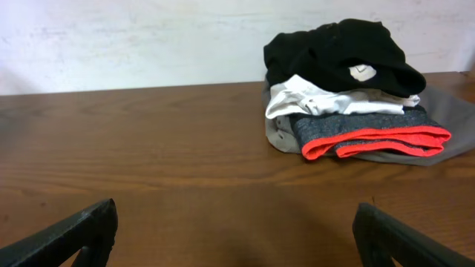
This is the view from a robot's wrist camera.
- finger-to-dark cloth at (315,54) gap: 28.2 centimetres
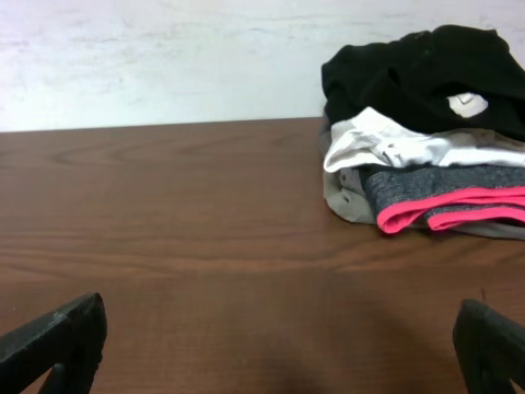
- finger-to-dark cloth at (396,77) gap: 28.2 centimetres
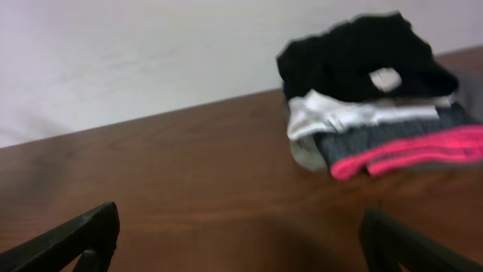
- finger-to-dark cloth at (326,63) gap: 26.8 centimetres
